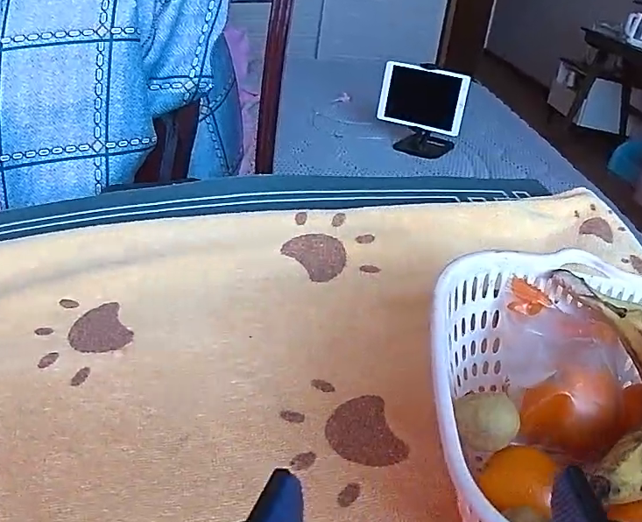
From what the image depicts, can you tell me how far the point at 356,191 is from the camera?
442mm

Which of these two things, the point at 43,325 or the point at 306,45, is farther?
the point at 306,45

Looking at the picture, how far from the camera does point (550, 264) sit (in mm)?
256

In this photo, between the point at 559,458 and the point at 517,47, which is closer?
the point at 559,458

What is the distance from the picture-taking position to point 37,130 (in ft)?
1.727

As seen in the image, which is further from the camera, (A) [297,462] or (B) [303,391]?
(B) [303,391]

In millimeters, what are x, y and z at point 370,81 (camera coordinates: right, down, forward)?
(171, -716, 2066)

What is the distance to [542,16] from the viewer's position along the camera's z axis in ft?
12.213

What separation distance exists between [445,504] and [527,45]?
176.28 inches

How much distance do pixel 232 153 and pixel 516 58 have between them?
401.0 cm

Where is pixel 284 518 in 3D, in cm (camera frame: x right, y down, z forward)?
(-0.9, 5.0, 9.7)

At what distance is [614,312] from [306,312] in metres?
0.173

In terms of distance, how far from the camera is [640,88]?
2.766 metres

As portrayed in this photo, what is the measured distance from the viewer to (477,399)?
0.692 ft

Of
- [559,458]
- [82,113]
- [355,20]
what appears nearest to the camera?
[559,458]

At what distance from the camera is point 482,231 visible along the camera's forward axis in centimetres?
39.5

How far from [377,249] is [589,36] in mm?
2981

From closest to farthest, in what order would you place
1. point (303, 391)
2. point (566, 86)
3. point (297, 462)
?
point (297, 462)
point (303, 391)
point (566, 86)

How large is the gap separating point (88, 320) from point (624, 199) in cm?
265.8

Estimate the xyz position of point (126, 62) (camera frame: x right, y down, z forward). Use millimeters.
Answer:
(-225, -225, 554)

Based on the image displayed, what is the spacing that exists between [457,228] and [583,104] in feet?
10.071

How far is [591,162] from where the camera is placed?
2726 mm

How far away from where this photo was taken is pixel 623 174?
2609 mm
